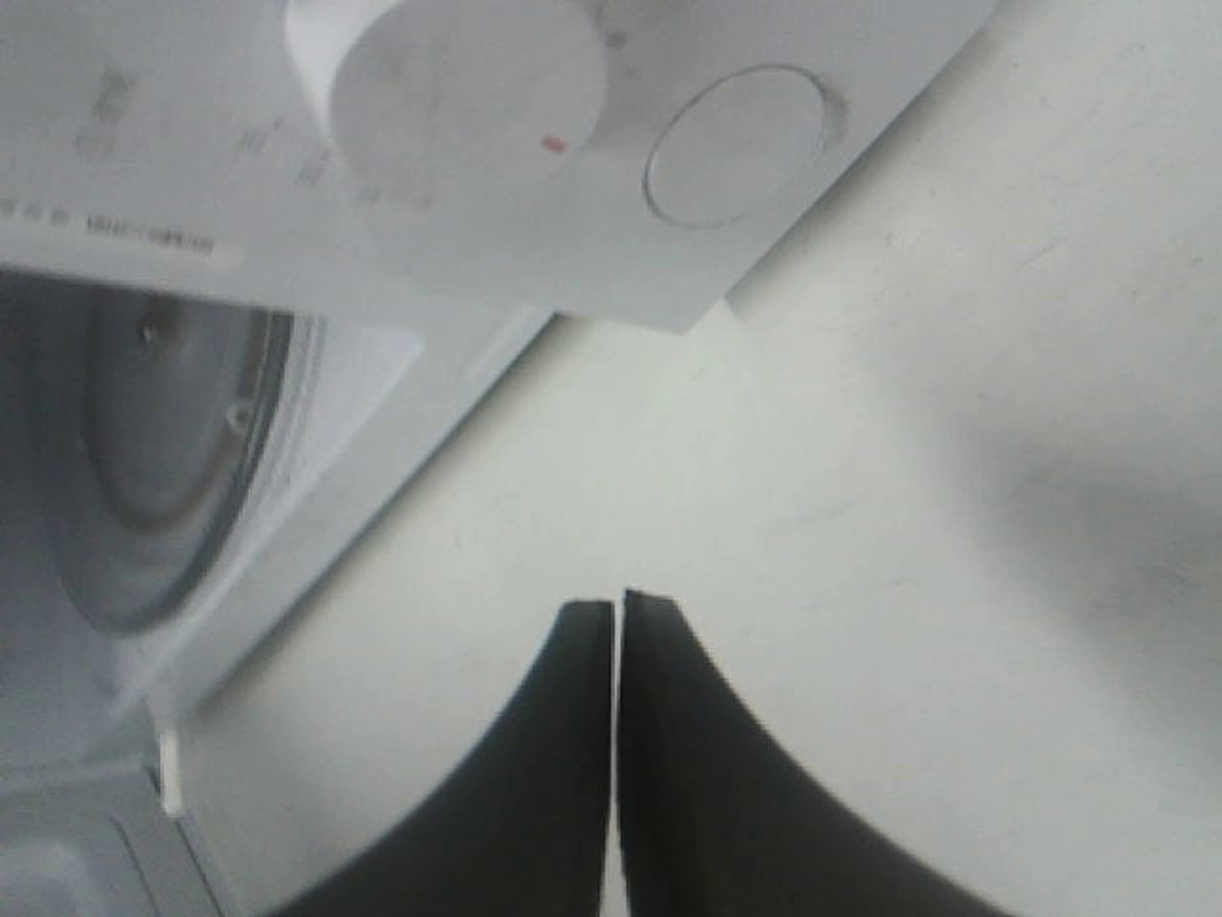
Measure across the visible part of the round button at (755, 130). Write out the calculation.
Real size ≈ 3.4 cm
Edges: (658, 214), (814, 80)
Size in the image = √((814 - 658)² + (214 - 80)²) = 206 px
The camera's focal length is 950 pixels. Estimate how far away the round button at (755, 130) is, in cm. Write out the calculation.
Distance from the camera = focal length · real size / size in the image = 950 · 3.4 / 206 = 15.7 cm
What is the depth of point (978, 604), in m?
0.176
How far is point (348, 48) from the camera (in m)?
0.105
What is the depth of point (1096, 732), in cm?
16.0
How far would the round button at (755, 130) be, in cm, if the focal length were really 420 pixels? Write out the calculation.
Distance from the camera = focal length · real size / size in the image = 420 · 3.4 / 206 = 6.9 cm
